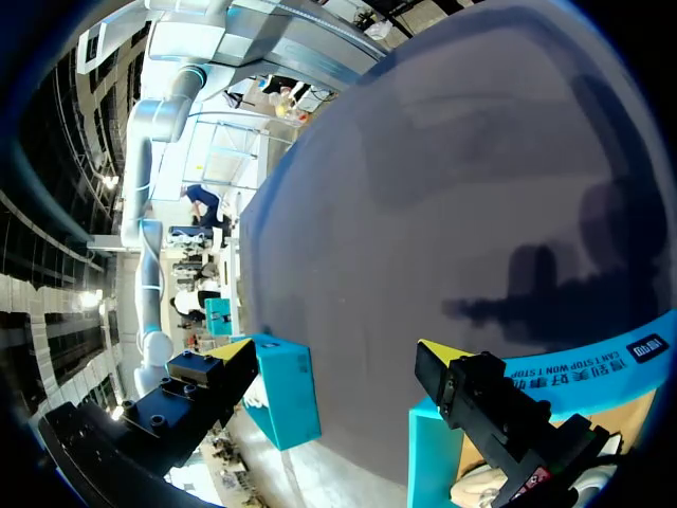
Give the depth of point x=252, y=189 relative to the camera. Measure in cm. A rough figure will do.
Around 290 centimetres
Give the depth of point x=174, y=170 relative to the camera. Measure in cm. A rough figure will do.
Around 156 centimetres
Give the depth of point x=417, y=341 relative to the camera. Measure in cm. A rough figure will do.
Around 32 centimetres
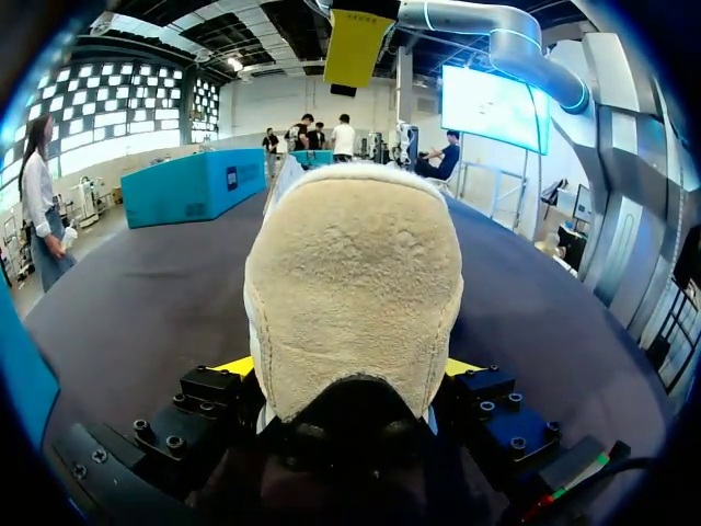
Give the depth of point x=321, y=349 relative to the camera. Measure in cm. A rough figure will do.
Around 7 centimetres
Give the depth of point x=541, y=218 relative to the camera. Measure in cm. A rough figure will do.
Around 216 centimetres
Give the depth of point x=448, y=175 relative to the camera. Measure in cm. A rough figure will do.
Around 296 centimetres
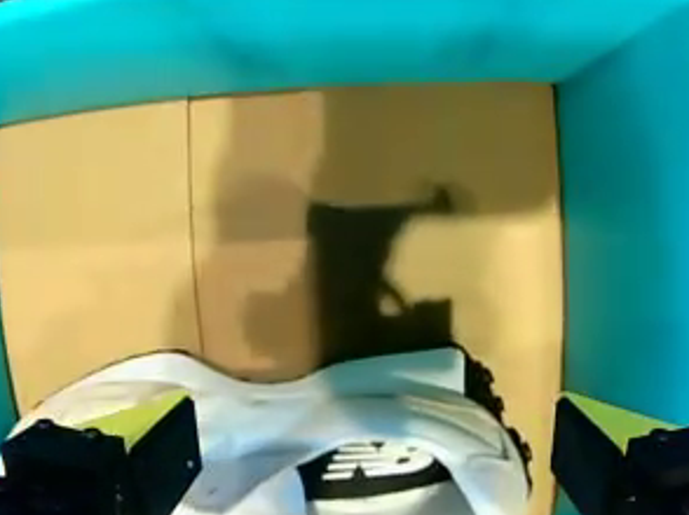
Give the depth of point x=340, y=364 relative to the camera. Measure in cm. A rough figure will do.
Around 27 centimetres
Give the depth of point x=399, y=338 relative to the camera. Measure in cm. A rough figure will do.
Around 27 centimetres
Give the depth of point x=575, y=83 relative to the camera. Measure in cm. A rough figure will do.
Around 23 centimetres
